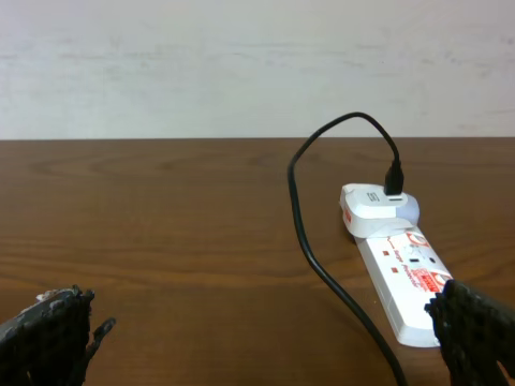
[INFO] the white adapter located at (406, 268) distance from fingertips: 253 mm
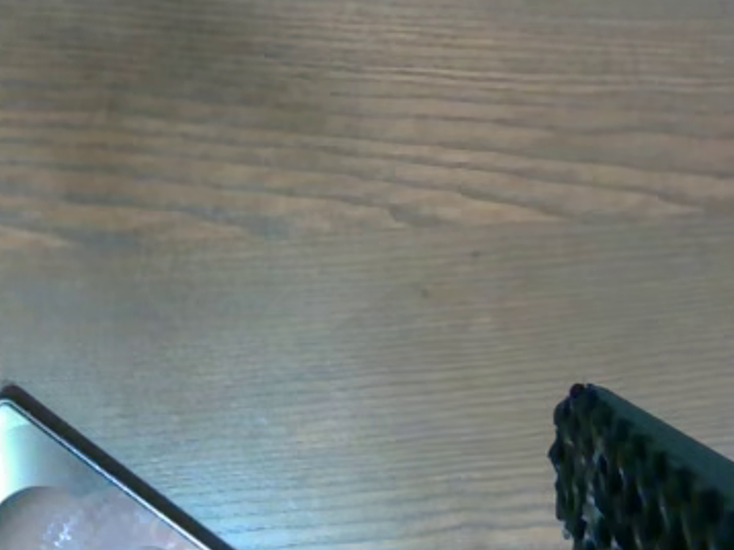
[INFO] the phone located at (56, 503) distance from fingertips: 249 mm
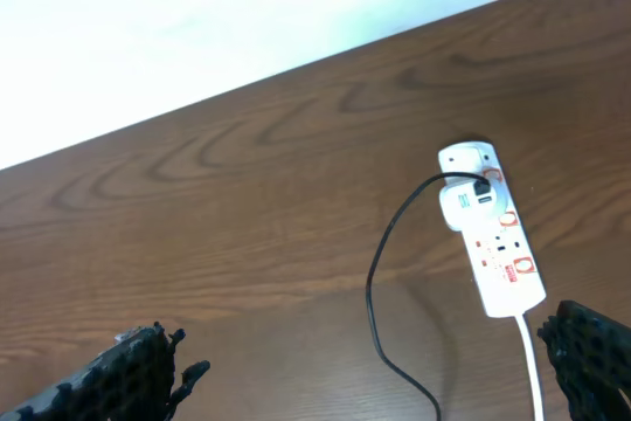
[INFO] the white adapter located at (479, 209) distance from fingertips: 348 mm
